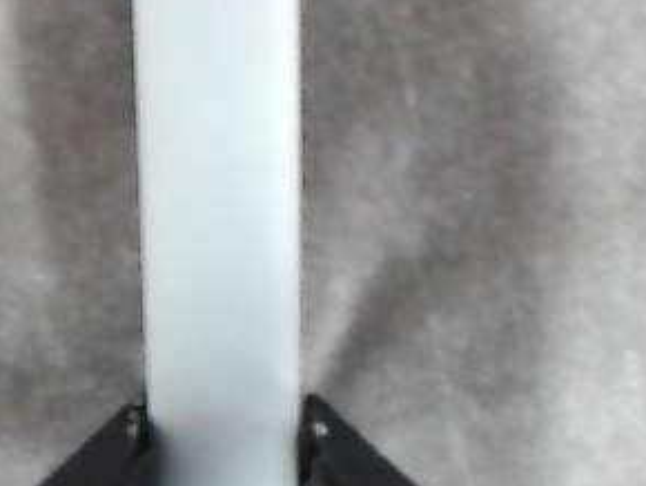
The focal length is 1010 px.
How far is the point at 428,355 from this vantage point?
0.135m

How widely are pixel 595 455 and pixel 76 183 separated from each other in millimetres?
78

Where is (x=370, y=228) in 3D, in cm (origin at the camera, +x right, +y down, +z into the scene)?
(0.6, -0.2, 13.3)

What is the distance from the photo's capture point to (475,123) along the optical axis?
134 mm

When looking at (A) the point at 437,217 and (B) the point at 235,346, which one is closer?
(B) the point at 235,346

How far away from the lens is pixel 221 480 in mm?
114

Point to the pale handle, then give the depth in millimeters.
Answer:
(210, 137), 108 millimeters

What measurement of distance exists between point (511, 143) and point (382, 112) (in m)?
0.018

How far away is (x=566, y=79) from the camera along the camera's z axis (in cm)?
13.6

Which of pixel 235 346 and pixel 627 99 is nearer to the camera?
pixel 235 346

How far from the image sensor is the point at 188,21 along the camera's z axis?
0.349 ft

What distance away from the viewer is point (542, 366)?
5.44 inches

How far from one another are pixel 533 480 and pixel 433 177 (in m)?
0.043

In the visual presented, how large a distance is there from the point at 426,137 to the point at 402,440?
0.040m

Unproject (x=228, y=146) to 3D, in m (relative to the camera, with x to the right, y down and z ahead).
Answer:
(-0.010, -0.010, 0.108)

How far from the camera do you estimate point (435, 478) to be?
0.137 metres

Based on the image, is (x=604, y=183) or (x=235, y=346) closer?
(x=235, y=346)

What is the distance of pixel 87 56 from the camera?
5.01 inches
